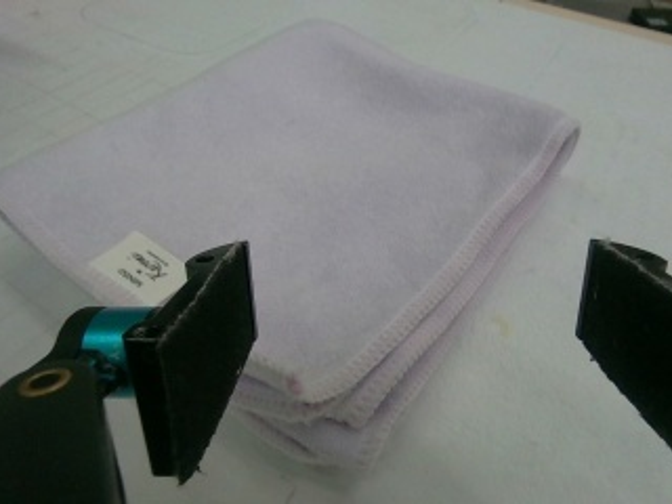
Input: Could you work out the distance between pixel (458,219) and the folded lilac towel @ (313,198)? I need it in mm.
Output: 58 millimetres
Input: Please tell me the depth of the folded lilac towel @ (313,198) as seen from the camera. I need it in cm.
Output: 18.6 centimetres, roughly.
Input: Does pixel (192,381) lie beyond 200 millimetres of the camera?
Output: No.
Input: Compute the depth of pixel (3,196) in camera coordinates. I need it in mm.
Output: I'd estimate 176 millimetres.
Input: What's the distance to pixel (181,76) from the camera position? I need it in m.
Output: That's 0.308 metres.
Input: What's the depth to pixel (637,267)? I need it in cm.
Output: 8.0 centimetres, roughly.
